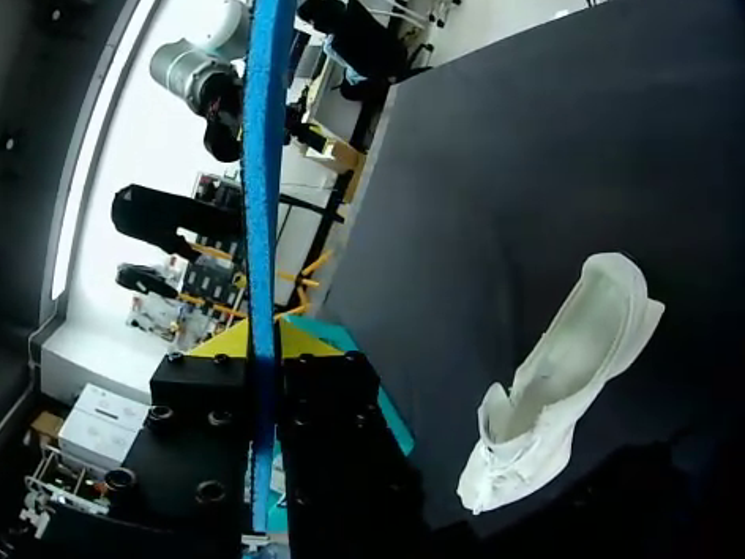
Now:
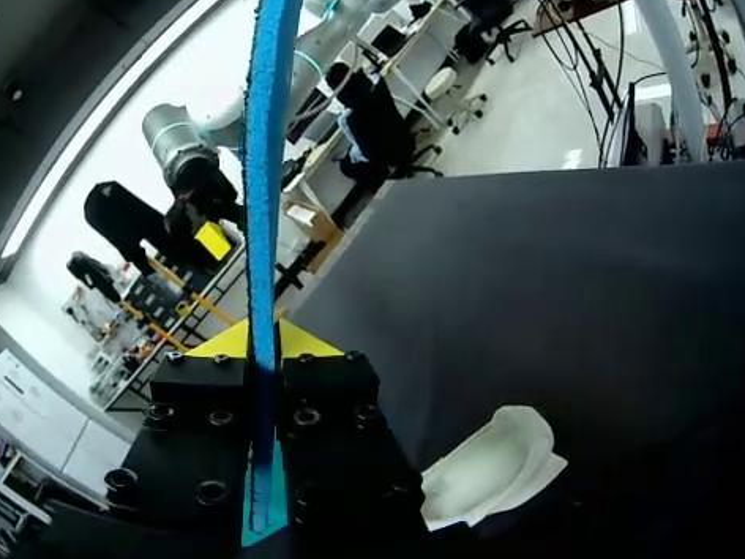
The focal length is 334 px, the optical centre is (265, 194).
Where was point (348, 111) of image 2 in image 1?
[330, 37]
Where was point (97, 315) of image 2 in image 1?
[161, 317]
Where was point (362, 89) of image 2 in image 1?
[336, 12]
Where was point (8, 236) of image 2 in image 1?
[52, 275]
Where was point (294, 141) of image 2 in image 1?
[290, 85]
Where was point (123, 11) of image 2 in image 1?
[80, 27]
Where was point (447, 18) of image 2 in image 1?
out of view
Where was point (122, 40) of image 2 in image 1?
[89, 52]
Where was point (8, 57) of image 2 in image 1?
out of view
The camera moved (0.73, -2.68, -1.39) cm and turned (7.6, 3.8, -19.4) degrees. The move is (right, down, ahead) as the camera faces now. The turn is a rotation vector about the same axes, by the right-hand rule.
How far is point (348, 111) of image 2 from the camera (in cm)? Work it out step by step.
Match in image 1: (330, 37)
Lens distortion: too large to triangulate
Depth: about 204.6 cm
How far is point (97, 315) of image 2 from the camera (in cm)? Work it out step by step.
Match in image 1: (161, 317)
Lens distortion: too large to triangulate
Depth: about 306.3 cm
